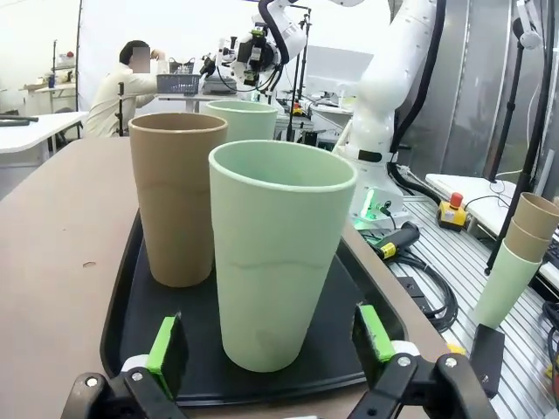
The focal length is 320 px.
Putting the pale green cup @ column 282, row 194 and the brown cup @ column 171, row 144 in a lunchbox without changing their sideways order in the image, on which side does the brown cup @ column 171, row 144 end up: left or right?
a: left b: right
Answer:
a
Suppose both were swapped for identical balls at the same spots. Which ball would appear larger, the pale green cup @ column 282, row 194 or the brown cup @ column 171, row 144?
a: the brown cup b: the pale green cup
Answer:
b
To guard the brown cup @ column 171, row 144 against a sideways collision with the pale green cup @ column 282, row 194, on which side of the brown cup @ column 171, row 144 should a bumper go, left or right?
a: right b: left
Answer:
a
